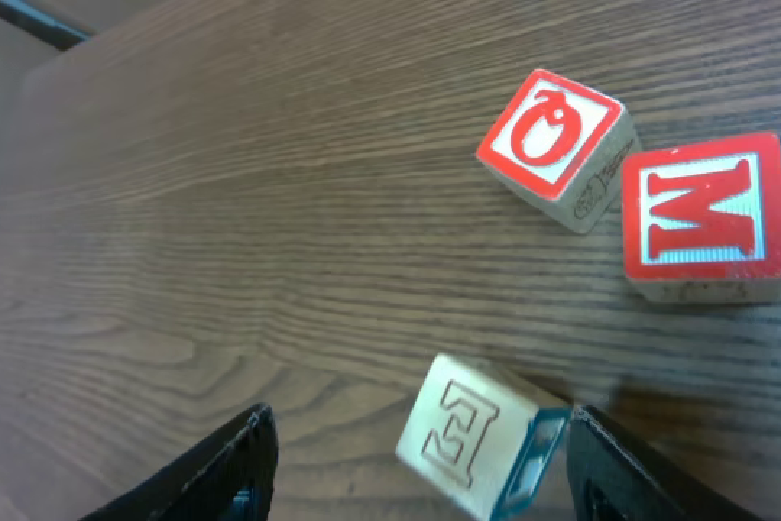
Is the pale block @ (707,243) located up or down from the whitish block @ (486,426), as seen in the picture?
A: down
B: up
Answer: B
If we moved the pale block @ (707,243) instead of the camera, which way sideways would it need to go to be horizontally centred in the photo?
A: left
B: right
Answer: A
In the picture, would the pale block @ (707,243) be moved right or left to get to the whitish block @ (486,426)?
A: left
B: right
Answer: A
